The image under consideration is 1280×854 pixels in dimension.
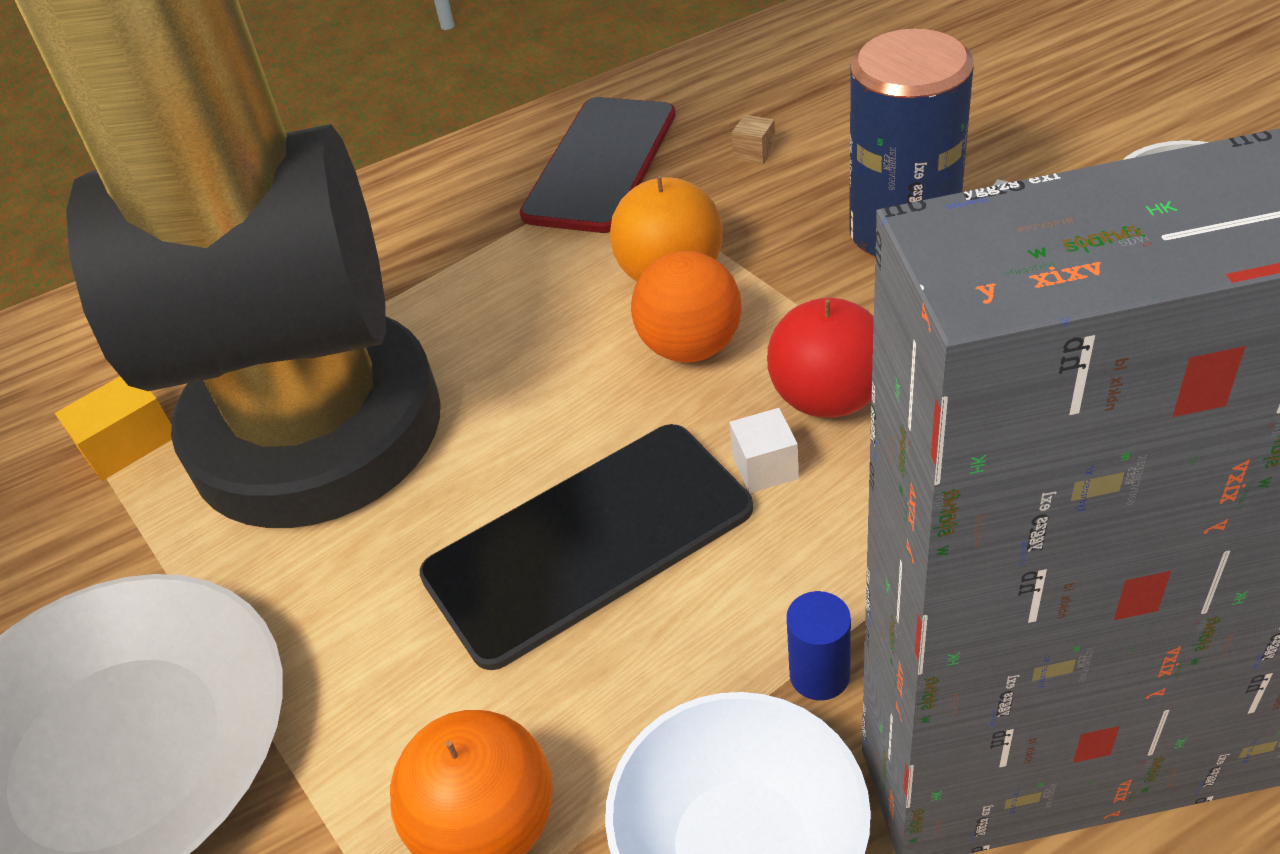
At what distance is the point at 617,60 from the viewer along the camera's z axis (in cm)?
229.5

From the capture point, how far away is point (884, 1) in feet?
3.123

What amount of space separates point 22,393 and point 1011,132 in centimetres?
65.4

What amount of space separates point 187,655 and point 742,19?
25.03 inches

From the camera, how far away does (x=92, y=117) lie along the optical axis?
0.517 meters

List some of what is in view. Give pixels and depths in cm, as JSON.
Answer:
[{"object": "cylinder", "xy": [819, 645], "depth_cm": 51.5}]

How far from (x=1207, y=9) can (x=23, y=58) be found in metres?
2.448

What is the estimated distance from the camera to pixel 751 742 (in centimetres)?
52.1

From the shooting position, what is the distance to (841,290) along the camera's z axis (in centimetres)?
73.1

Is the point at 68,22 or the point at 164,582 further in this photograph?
the point at 164,582

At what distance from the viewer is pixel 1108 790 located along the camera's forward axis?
1.549 ft

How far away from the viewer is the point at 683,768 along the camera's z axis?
0.520m

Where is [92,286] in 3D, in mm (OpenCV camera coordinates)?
(-247, -63, 554)

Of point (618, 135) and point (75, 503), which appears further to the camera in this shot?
point (618, 135)

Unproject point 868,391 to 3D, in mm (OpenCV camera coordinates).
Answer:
(118, -18, 633)

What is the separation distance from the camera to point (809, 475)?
2.090 feet

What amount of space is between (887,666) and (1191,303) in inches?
7.46

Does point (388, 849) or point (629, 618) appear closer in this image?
point (388, 849)
